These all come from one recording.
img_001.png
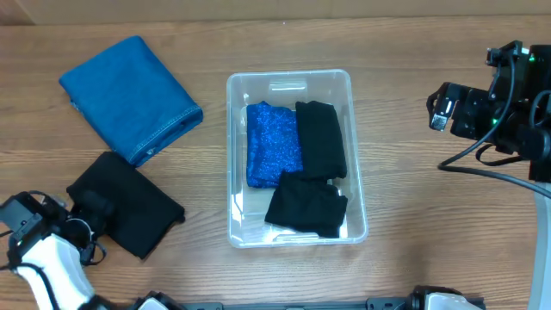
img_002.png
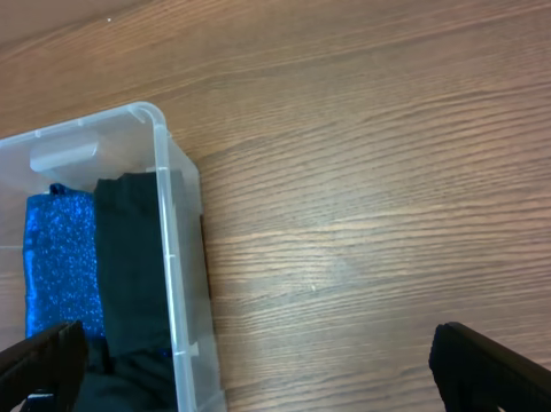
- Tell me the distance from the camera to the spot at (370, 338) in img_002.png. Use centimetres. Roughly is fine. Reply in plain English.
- About 40 centimeters.
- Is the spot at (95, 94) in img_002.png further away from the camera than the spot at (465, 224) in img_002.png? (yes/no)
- Yes.
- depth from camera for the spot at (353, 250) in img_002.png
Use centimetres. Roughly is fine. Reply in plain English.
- Around 42 centimeters.
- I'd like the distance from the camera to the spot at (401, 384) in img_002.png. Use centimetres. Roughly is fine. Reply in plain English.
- I'd say 39 centimeters.
